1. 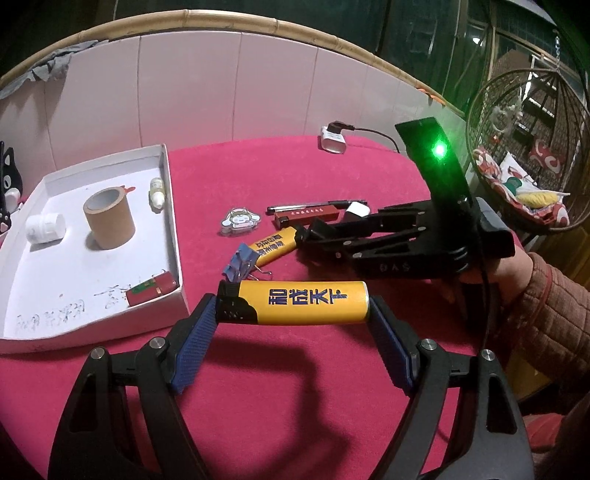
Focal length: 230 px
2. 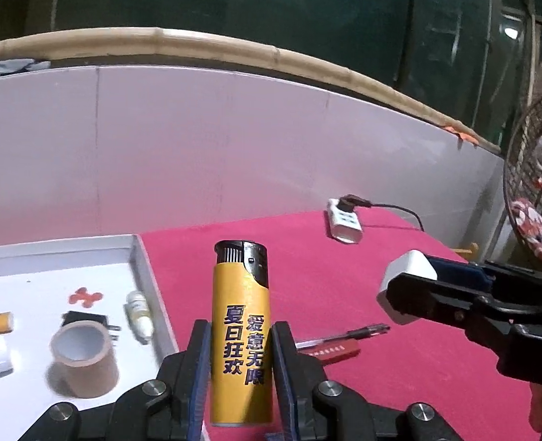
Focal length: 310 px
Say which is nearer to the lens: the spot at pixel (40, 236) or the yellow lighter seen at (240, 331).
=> the yellow lighter seen at (240, 331)
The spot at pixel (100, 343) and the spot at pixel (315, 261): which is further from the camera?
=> the spot at pixel (315, 261)
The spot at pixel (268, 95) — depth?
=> 46.5 cm
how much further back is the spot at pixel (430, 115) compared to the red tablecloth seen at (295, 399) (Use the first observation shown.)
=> 71.1 cm
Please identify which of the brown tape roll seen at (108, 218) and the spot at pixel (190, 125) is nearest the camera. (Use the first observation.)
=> the brown tape roll seen at (108, 218)
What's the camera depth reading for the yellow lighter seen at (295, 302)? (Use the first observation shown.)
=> 10.6 cm
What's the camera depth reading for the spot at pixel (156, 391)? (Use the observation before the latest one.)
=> 4.6 cm
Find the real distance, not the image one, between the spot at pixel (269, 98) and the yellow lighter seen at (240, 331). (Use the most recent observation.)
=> 42.9 cm
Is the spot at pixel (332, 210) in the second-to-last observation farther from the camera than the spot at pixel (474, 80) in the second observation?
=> no
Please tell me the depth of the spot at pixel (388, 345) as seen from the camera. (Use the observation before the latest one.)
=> 7.9 cm
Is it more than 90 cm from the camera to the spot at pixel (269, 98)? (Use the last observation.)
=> no
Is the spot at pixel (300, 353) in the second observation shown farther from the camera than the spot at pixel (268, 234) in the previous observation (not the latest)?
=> no
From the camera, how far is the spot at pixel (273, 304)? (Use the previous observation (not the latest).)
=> 10.5 cm
